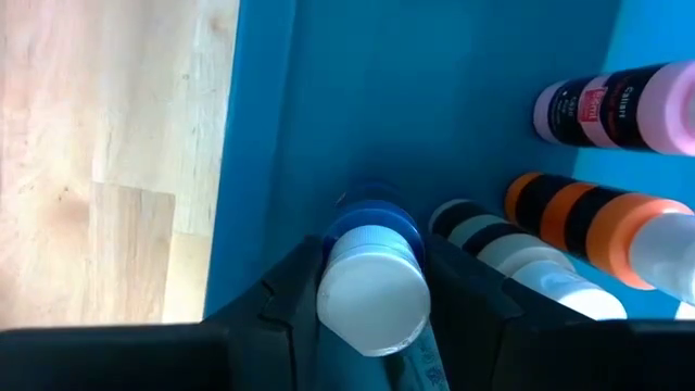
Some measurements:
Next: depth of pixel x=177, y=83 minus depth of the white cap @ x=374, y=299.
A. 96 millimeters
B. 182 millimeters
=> A.
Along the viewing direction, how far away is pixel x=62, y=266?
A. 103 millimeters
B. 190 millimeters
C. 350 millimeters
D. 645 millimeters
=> B.
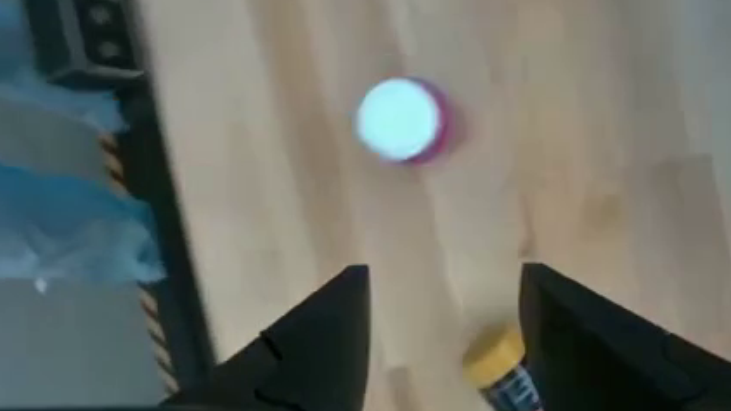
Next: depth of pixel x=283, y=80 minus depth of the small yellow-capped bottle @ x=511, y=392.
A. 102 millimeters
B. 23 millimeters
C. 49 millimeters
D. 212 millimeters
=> C.
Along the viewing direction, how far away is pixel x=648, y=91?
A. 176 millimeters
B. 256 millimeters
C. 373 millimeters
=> B.
